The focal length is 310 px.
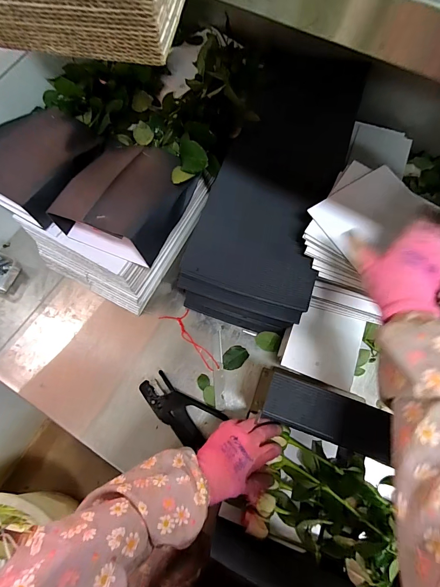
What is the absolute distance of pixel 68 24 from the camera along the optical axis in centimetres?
16.2

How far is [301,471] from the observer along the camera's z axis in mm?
503

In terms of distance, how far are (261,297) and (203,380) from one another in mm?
216

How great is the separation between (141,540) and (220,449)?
150 millimetres

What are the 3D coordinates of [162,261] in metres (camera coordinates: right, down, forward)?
(-0.117, -0.065, 0.636)

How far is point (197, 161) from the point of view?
0.521 metres

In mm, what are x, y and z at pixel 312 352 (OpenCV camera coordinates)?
(157, 99, 534)

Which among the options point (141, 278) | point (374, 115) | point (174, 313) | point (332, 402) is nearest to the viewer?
point (332, 402)

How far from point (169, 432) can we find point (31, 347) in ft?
1.074

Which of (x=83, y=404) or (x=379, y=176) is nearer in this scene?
(x=379, y=176)

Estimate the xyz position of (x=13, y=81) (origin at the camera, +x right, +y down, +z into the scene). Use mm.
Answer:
(-369, -378, 561)

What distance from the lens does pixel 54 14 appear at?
0.159m

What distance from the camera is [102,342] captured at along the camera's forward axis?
63.0cm

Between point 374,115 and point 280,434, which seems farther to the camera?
point 374,115

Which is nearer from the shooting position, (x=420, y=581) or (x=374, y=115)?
(x=420, y=581)

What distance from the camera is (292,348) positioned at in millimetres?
536

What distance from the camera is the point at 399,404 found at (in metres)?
0.306

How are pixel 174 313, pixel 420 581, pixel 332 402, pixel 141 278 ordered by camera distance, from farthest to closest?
pixel 174 313
pixel 141 278
pixel 332 402
pixel 420 581

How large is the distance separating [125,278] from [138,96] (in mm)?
357

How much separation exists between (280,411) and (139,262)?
1.092 ft

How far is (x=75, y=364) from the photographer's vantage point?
612 millimetres

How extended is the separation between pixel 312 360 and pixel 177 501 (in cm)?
29.1

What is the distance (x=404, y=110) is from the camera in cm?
74.8
